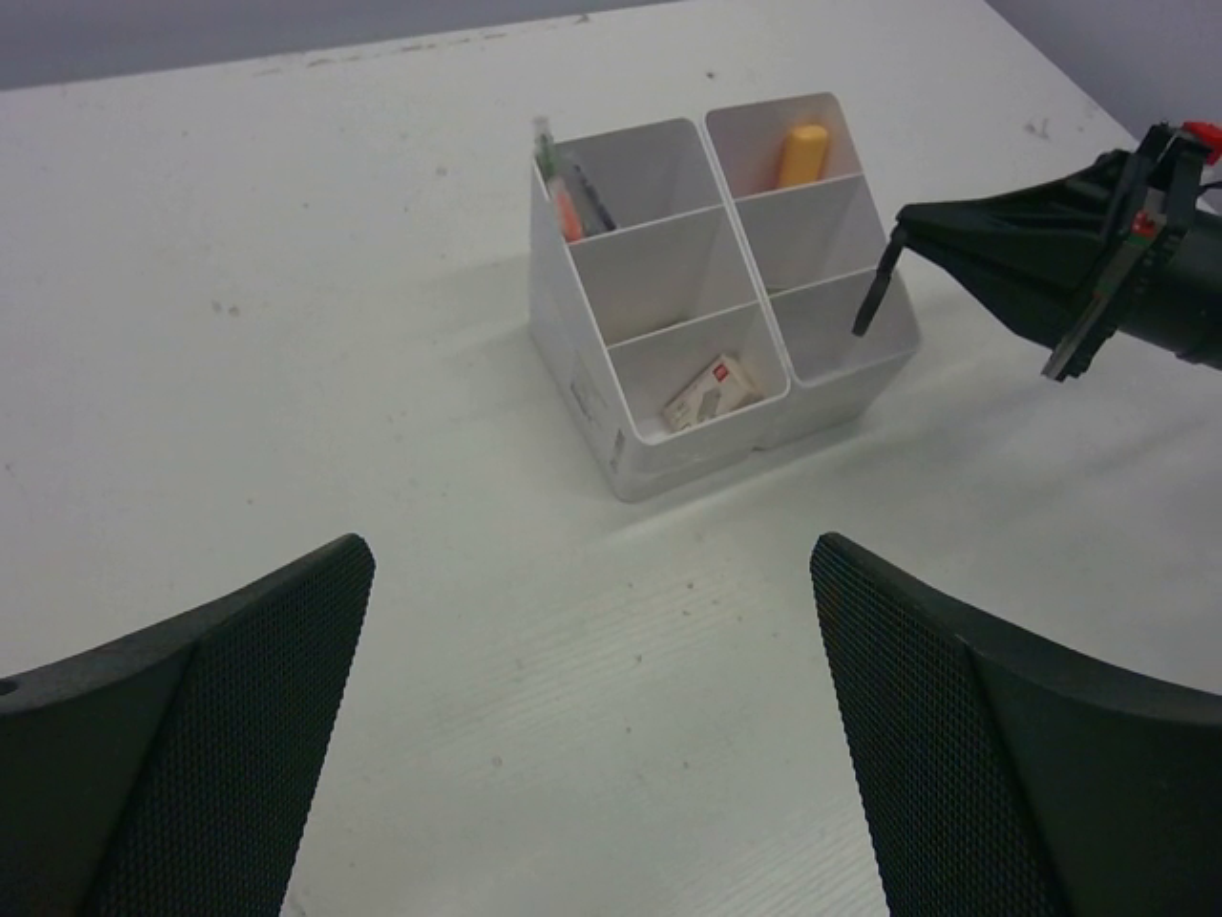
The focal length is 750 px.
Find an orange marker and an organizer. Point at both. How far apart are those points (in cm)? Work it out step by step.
Orange marker: at (804, 153), depth: about 43.6 cm
Organizer: at (715, 266), depth: about 42.0 cm
Difference across the image: about 9.0 cm
Depth difference = 43.6 - 42.0 = 1.6 cm
Total distance = sqrt(difference across the image^2 + depth difference^2) = sqrt(9.0^2 + 1.6^2) = 9.1 cm
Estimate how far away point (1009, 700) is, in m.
0.08
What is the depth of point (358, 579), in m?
0.14
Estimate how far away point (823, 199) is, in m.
0.43
